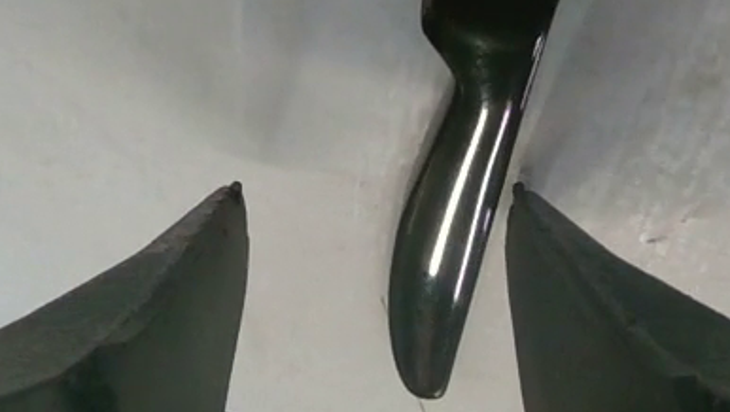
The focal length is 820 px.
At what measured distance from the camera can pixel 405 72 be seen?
135 millimetres

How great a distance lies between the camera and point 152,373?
88 millimetres

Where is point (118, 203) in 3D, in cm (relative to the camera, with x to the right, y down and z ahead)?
(-5.4, -0.1, 18.1)

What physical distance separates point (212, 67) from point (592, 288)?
0.079 meters

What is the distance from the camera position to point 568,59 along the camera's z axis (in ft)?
0.412

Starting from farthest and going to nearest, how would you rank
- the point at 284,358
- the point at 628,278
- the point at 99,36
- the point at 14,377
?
the point at 284,358 > the point at 99,36 > the point at 628,278 > the point at 14,377

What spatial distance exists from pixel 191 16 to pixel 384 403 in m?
0.119

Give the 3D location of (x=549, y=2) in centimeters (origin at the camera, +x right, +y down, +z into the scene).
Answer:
(2.7, -3.0, 11.7)

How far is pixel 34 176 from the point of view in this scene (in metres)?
0.182

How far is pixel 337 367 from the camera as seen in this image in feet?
0.686

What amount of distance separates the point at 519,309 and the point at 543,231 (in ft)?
0.072

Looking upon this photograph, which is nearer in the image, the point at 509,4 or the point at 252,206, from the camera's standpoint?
the point at 509,4

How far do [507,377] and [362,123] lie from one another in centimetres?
8.0

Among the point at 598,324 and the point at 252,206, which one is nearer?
the point at 598,324

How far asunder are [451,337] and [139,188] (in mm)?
73

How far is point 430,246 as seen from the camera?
0.157 m

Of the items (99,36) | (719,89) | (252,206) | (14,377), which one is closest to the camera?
(14,377)

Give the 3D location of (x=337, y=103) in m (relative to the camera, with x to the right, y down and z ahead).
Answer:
(-0.005, -0.018, 0.144)

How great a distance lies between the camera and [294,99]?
146 millimetres

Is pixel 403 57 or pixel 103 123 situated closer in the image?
pixel 403 57

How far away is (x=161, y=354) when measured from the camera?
0.092 meters

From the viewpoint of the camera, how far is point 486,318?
0.180 metres

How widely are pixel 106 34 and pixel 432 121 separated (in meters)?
0.060
